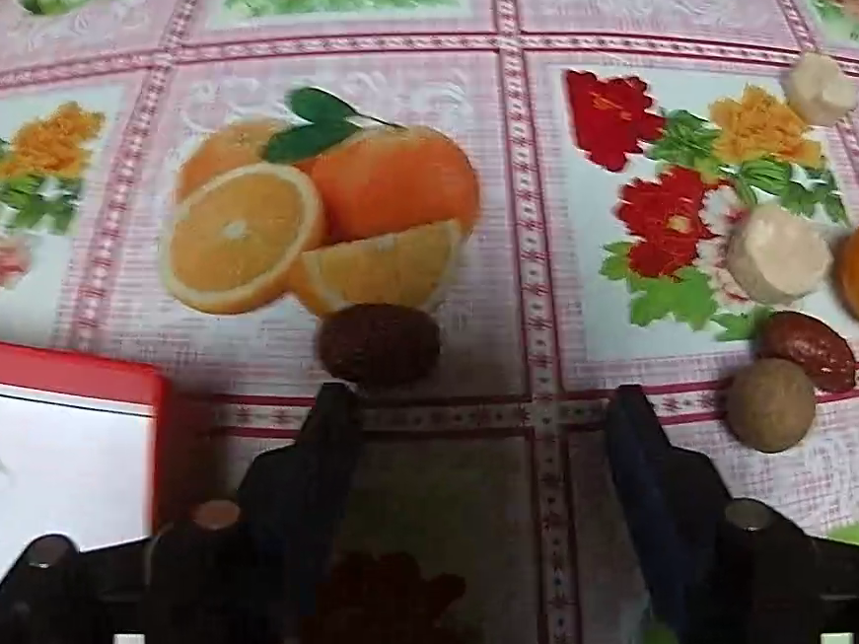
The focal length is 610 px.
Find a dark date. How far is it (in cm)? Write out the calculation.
Location: (378, 345)
Edges: (316, 345), (440, 345)
Size in pixels = 440 - 316 = 124 px
Actual size ~ 2.8 cm
Depth = focal length * actual size / size in pixels = 610 * 2.8 / 124 = 13.8 cm
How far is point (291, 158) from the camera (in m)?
0.164
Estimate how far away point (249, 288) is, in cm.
14.4
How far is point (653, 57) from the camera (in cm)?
19.2
